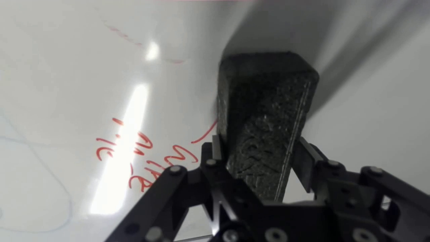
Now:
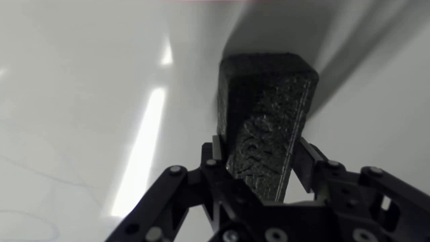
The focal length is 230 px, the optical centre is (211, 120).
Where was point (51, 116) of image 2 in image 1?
out of view
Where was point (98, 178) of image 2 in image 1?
[39, 132]
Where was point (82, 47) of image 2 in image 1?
out of view
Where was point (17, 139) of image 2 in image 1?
out of view
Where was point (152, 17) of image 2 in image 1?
out of view
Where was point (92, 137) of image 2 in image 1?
[22, 67]
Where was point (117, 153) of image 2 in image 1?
[61, 94]
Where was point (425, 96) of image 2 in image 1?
out of view
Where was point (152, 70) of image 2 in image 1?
out of view
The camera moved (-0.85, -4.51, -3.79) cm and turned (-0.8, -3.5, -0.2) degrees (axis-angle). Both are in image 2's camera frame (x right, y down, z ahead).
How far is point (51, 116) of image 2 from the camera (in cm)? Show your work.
Match in image 1: out of view, so can't triangulate
Depth by eye ≈ 16.1 cm
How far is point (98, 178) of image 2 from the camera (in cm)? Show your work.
Match in image 1: (39, 132)
Lens distortion: small
Without the rotation = (39, 132) rotated by (0.8, 3.5, 0.2) degrees = (60, 128)
Disparity in y = 128 - 178 = -50 px
Pixels from centre = 128 - 120 = 8 px
Depth = (focal length · move down - pixels from centre · move ahead) / disparity = (230 · (-4.51) - 8 · (-3.79)) / (-50) = (-1037.3 - (-30.32)) / (-50) = -1006.98 / (-50) = 20.1 cm
